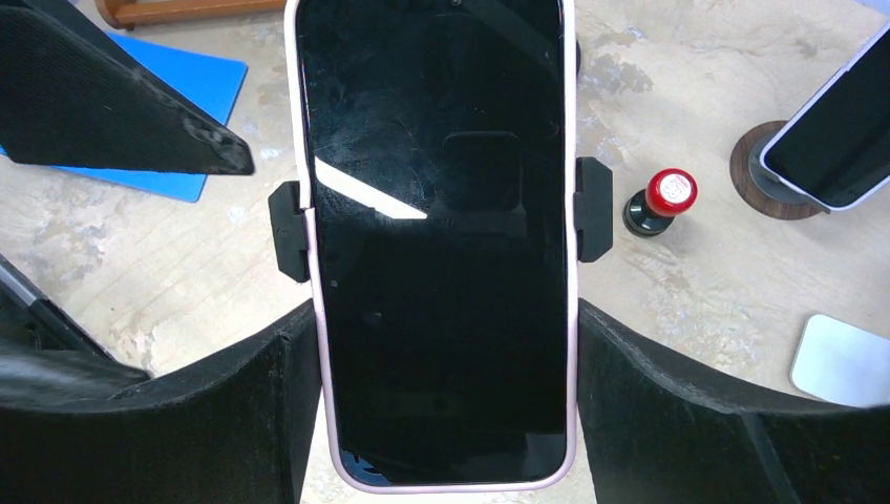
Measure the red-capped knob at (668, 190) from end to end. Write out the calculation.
Real span ≈ 3.4 cm
Endpoints: (654, 176), (687, 209)
Span in pixels = √((687 − 654)² + (209 − 176)²) = 47 px
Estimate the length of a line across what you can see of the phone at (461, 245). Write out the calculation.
Real span ≈ 7.4 cm
Endpoints: (308, 247), (576, 244)
Span in pixels = √((576 − 308)² + (247 − 244)²) = 268 px
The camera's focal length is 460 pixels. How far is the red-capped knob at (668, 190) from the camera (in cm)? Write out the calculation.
Distance = focal length × real span ÷ span in pixels = 460 × 3.4 ÷ 47 = 33.3 cm
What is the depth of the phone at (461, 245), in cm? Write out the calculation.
Distance = focal length × real span ÷ span in pixels = 460 × 7.4 ÷ 268 = 12.7 cm
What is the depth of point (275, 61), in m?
0.48
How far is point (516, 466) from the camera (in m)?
0.14
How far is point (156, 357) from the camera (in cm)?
43.1
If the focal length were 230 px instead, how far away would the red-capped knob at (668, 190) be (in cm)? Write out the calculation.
Distance = focal length × real span ÷ span in pixels = 230 × 3.4 ÷ 47 = 16.6 cm
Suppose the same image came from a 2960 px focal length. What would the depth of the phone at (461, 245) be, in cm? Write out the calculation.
Distance = focal length × real span ÷ span in pixels = 2960 × 7.4 ÷ 268 = 81.7 cm
